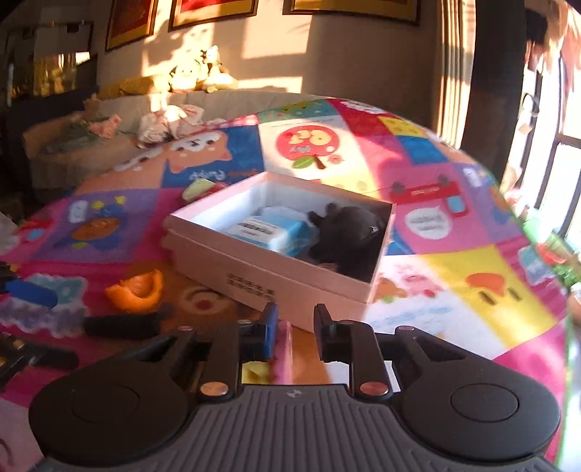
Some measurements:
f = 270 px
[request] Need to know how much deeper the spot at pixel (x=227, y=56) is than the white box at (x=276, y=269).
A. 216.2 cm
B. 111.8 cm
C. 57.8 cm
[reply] B
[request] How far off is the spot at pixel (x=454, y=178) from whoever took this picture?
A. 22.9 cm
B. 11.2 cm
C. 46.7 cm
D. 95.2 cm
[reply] C
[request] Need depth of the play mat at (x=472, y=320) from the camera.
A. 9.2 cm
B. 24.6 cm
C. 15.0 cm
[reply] B
